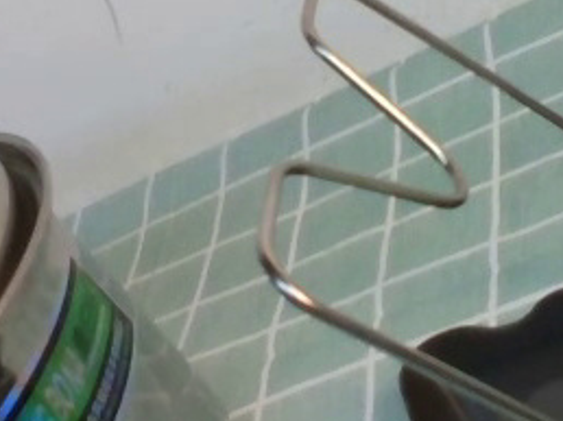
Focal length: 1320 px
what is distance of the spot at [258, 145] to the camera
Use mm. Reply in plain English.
The range from the camera to the spot at [258, 145] is 661 mm.
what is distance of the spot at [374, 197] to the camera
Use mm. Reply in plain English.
The range from the camera to the spot at [374, 197] is 567 mm.
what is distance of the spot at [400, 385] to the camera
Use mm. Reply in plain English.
The range from the camera to the spot at [400, 385] is 452 mm.
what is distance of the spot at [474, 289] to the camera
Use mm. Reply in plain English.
The range from the camera to the spot at [474, 289] is 484 mm.
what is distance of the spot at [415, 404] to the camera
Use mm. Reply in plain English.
The range from the camera to the spot at [415, 404] is 440 mm.
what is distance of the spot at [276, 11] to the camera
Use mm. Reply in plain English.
The range from the camera to the spot at [276, 11] is 631 mm.
